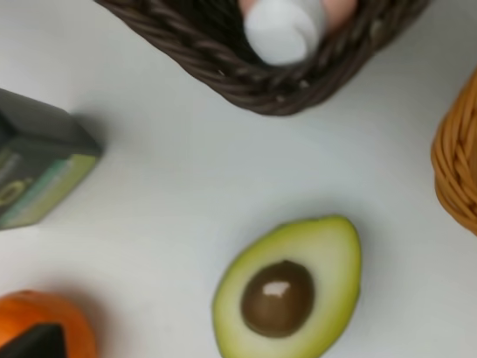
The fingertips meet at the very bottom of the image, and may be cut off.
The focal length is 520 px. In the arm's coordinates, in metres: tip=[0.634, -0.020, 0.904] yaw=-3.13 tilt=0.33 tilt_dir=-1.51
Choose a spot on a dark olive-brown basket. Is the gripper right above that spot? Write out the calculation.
Dark olive-brown basket: at (199, 32)
Going straight down, the gripper lands at: (276, 259)
Offset right in the image ≈ -0.030 m
Offset up in the image ≈ 0.094 m
Image right, in the arm's axes = (cos(yaw), sin(yaw)) = (cos(-3.13), sin(-3.13)) = (-1.000, -0.012)
Image up, in the arm's axes = (-sin(yaw), cos(yaw)) = (0.012, -1.000)
Move = offset right × image right + offset up × image up = -0.030 × (-1.000, -0.012) + 0.094 × (0.012, -1.000) = (0.031, -0.094) m
New position = tip + move = (0.634, -0.020) + (0.031, -0.094) = (0.665, -0.114) m
Distance to move = √(0.031² + (-0.094)²) = 0.099 m
Lined up (within 0.02 m)? 0.099 ≥ 0.02, so no
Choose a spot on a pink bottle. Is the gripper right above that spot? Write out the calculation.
Pink bottle: at (285, 30)
Going straight down, the gripper lands at: (276, 259)
Offset right in the image ≈ 0.003 m
Offset up in the image ≈ 0.094 m
Image right, in the arm's axes = (cos(yaw), sin(yaw)) = (cos(-3.13), sin(-3.13)) = (-1.000, -0.012)
Image up, in the arm's axes = (-sin(yaw), cos(yaw)) = (0.012, -1.000)
Move = offset right × image right + offset up × image up = 0.003 × (-1.000, -0.012) + 0.094 × (0.012, -1.000) = (-0.002, -0.094) m
New position = tip + move = (0.634, -0.020) + (-0.002, -0.094) = (0.632, -0.114) m
Distance to move = √((-0.002)² + (-0.094)²) = 0.094 m
Lined up (within 0.02 m)? 0.094 ≥ 0.02, so no
